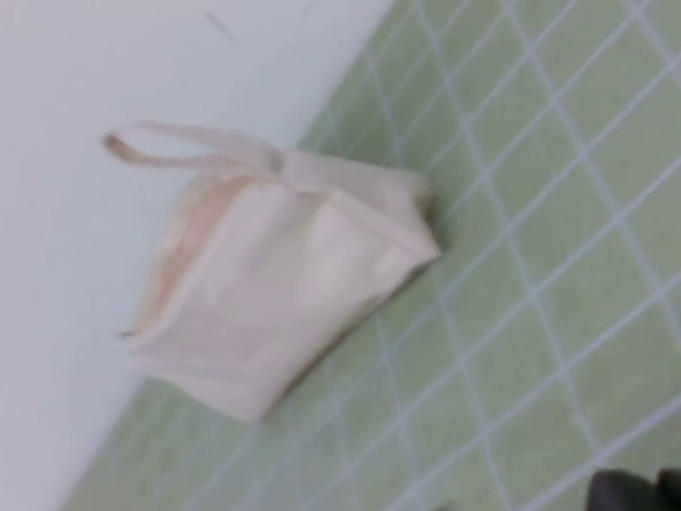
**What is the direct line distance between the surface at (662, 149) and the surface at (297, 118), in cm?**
32.4 centimetres

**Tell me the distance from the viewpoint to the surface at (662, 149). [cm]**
34.9 centimetres

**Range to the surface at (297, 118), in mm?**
629 millimetres

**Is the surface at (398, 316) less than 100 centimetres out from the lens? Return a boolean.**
true

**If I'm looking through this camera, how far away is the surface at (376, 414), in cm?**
45.0 centimetres

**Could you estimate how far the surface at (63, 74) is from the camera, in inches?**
22.7 inches

